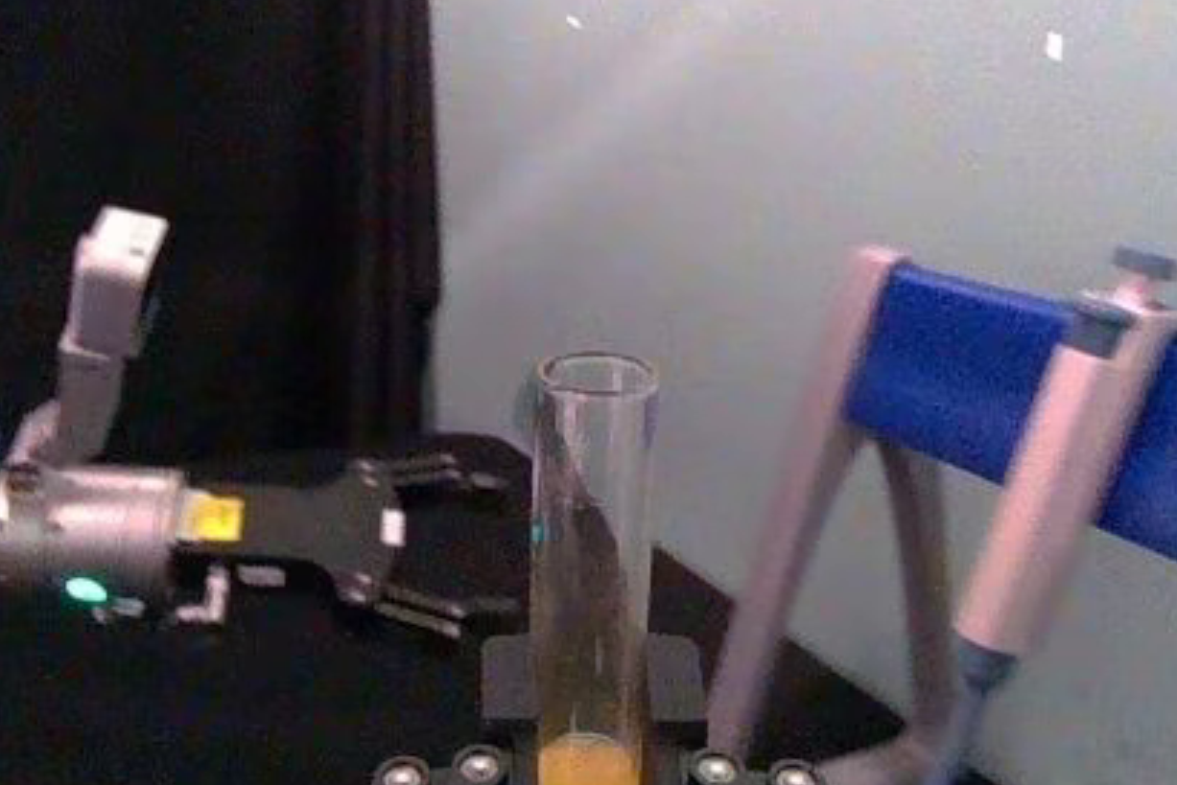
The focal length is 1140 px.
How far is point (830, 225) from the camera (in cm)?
64.9
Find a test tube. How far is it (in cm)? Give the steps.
Location: (591, 432)
Edge pixels: (532, 624), (645, 626)
Size in the image = sqrt((645 - 532)**2 + (626 - 624)**2) = 113 px
Actual size ~ 1.4 cm
Distance = focal length * actual size / size in the image = 1140 * 1.4 / 113 = 14.1 cm
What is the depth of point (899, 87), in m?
0.594
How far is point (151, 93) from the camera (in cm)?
103.7
